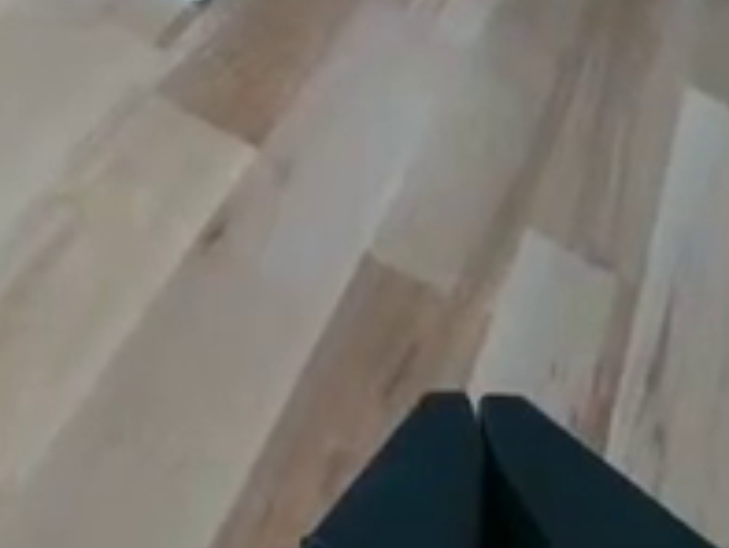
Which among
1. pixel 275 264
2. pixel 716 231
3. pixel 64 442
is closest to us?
pixel 64 442

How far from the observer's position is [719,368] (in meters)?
0.390

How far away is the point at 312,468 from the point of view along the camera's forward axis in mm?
303

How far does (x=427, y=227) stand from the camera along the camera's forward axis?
0.384m

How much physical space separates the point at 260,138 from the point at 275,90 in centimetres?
2.7

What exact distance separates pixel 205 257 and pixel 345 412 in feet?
0.199

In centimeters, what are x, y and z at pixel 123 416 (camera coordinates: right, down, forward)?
(-5.8, 3.5, 29.3)

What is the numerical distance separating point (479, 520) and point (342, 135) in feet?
1.069

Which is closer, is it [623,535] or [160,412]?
[623,535]

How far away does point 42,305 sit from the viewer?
30.7cm

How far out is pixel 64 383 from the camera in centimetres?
29.3

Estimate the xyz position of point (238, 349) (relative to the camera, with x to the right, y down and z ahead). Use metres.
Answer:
(-0.033, 0.020, 0.321)

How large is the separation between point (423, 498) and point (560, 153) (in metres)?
0.370

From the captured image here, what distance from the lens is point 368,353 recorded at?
0.337m

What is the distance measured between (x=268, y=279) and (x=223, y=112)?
7.0 centimetres

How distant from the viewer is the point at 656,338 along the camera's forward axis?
388 mm

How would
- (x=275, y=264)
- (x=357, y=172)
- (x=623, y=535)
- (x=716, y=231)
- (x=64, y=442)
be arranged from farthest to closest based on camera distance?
(x=716, y=231)
(x=357, y=172)
(x=275, y=264)
(x=64, y=442)
(x=623, y=535)

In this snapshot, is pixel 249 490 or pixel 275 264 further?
pixel 275 264

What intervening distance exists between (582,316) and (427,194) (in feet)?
0.211

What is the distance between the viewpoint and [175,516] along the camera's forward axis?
0.280m

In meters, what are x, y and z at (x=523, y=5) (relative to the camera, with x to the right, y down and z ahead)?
(0.067, -0.113, 0.505)

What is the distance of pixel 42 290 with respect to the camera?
1.018 feet
